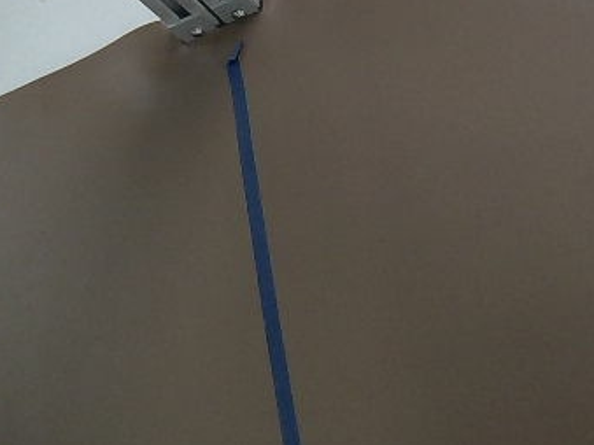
pixel x=496, y=389 depth from viewpoint (mm) ... 405
pixel x=127, y=239 or pixel x=367, y=232 nearer camera ... pixel x=367, y=232
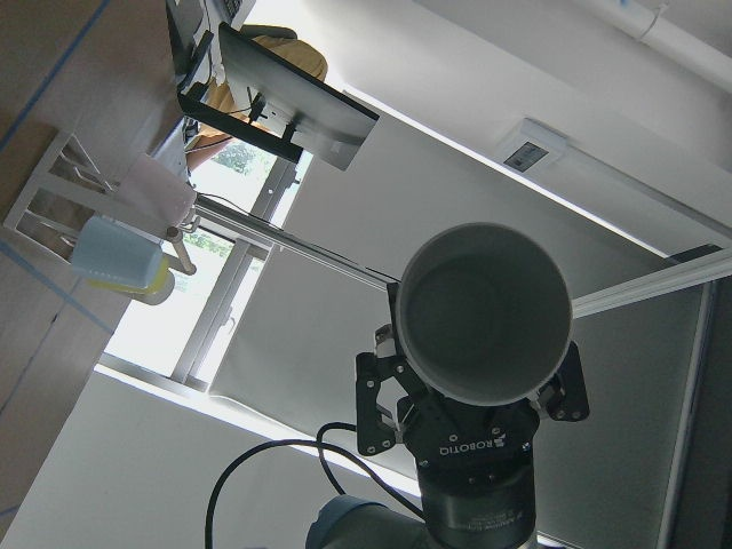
pixel x=647, y=494 depth from viewpoint (mm) ... 2818
pixel x=575, y=24 or pixel x=501, y=128 nearer camera ... pixel x=575, y=24
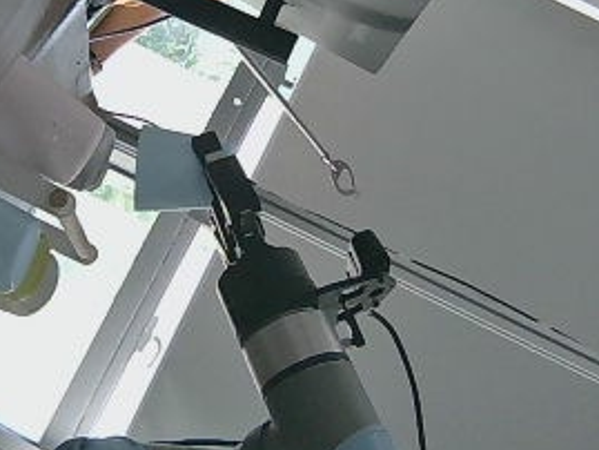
pixel x=36, y=190 depth from viewpoint (mm) ... 688
pixel x=45, y=208 or pixel x=484, y=105 nearer camera ... pixel x=45, y=208
